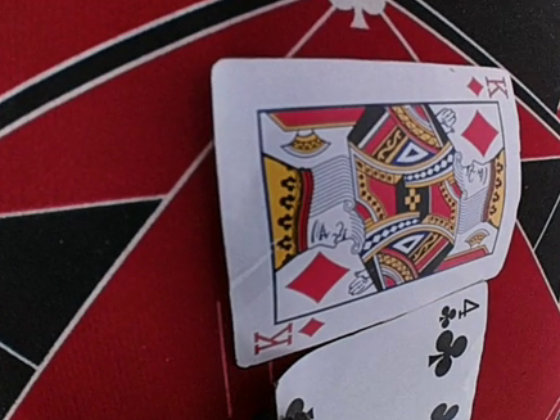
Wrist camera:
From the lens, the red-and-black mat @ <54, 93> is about 2.5 in away.
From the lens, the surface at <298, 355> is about 3.7 in away.
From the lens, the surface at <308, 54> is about 3.2 in away.
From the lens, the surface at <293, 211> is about 3.3 in away.
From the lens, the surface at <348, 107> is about 3.4 in away.
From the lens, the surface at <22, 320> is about 2.6 in away.
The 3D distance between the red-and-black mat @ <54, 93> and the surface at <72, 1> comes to 0.6 in.
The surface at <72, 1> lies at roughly 2.4 in from the camera.
